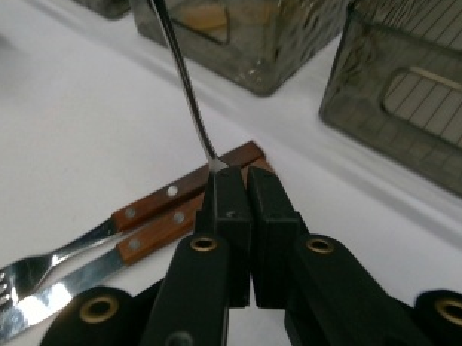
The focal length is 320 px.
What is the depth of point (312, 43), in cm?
24.5
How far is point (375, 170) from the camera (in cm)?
19.7
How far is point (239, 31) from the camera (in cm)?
20.9
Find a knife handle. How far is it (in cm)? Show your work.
Pixel: (173, 223)
Opposite edges: (157, 217), (170, 241)
Span in pixels = sqrt((170 - 157)^2 + (241 - 217)^2) = 27 px
Physical span: about 1.4 cm
Distance = focal length * physical span / span in pixels = 320 * 1.4 / 27 = 16.6 cm
